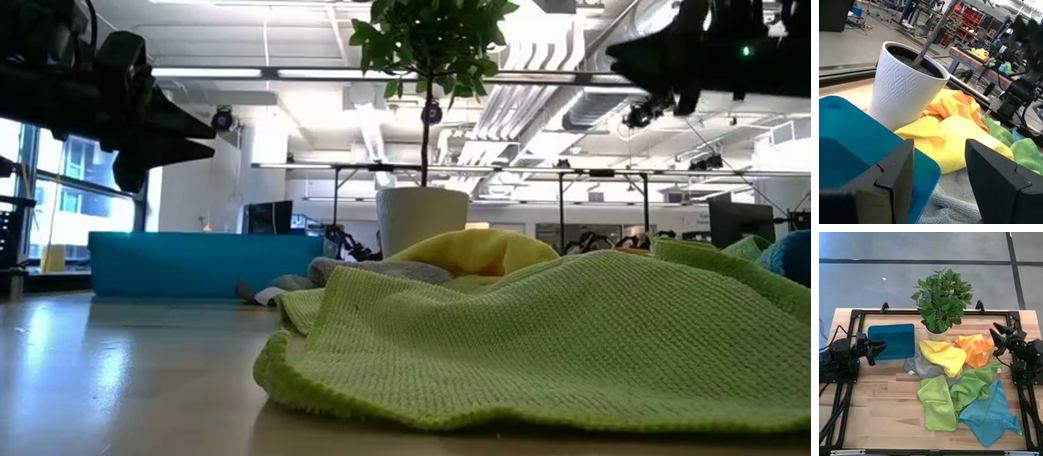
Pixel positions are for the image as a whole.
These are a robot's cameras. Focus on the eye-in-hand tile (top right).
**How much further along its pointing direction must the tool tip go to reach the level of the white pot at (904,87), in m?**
about 0.222 m

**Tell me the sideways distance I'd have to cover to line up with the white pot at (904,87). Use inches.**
left 1.7 in

